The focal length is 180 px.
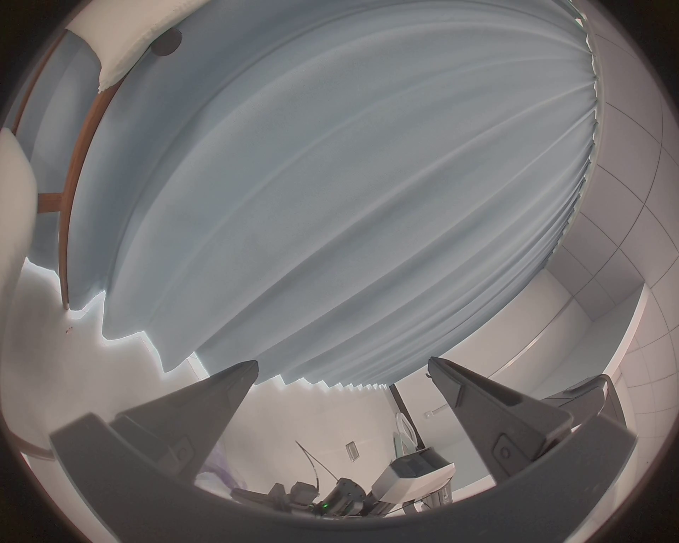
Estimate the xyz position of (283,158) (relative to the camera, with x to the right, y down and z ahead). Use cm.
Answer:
(-9.0, -17.9, 25.8)

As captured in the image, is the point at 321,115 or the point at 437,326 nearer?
the point at 321,115

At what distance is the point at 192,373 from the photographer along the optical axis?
1.608 ft

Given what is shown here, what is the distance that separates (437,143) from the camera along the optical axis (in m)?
0.242

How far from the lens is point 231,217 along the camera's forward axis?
0.292 m

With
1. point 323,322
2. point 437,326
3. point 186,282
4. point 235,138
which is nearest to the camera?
point 235,138

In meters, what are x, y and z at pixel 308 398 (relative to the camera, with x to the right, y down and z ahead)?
(-0.175, 0.711, 0.894)

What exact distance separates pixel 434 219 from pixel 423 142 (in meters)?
0.174

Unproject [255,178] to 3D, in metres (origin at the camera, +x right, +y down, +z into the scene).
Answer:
(-0.135, -0.149, 0.261)

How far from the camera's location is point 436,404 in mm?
1736

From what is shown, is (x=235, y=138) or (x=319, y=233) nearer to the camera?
(x=235, y=138)

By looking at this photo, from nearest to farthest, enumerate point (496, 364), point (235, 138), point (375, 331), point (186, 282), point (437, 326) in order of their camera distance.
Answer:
point (235, 138)
point (186, 282)
point (375, 331)
point (437, 326)
point (496, 364)

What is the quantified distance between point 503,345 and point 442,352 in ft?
2.503

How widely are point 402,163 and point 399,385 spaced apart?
2498 mm

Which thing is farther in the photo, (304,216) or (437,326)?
(437,326)

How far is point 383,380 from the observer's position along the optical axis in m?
1.674

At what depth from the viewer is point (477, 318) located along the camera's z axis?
1415mm

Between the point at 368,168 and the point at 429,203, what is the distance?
0.616ft

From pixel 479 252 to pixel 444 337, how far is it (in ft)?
3.233

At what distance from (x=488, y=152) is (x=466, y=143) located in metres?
0.192

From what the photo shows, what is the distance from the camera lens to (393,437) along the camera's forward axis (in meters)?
1.338

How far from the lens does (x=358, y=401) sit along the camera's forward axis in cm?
130.6

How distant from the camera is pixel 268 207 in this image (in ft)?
0.930
